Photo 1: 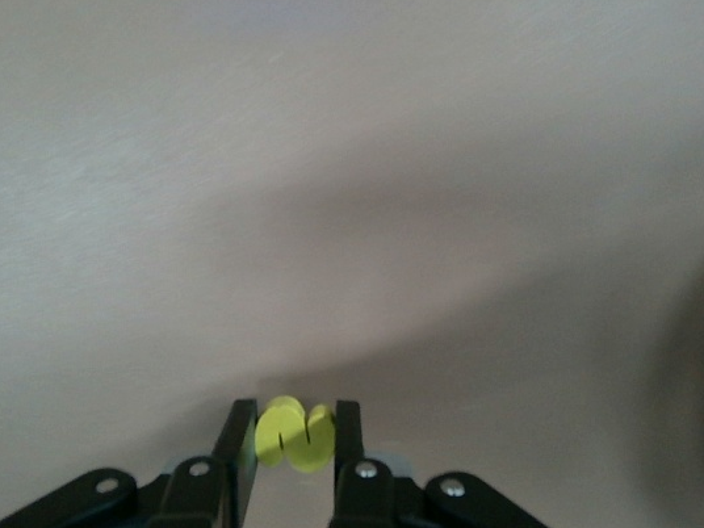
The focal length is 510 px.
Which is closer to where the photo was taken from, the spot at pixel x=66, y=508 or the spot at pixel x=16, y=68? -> spot at pixel x=66, y=508
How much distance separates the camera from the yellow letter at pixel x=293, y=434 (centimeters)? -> 15.0
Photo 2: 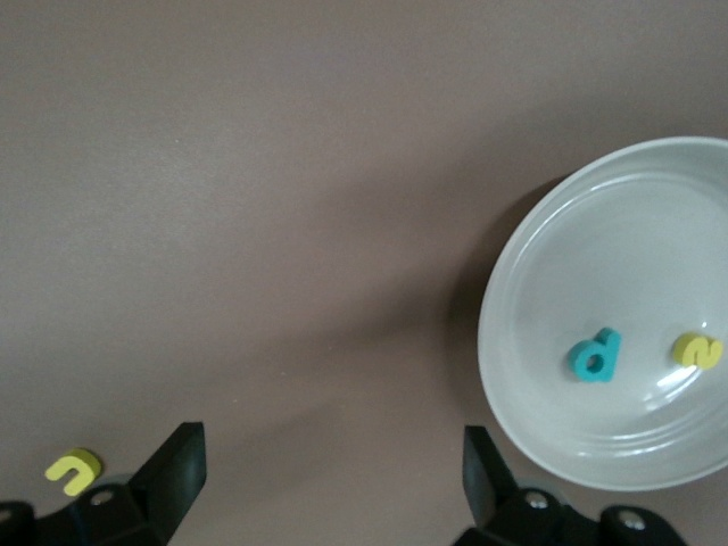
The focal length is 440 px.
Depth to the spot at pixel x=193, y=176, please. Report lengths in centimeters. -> 23.6
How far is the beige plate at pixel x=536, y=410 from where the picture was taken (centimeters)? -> 25.9
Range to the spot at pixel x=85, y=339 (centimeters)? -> 25.3
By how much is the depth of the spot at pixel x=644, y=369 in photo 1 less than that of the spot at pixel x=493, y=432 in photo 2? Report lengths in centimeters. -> 8.5
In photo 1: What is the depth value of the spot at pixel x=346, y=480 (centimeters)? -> 11.6
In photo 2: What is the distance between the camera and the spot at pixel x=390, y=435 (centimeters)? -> 27.1
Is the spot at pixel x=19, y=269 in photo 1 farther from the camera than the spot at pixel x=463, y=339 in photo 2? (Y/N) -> N
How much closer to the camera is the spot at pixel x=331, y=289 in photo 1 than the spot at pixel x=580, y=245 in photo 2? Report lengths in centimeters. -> 6.5
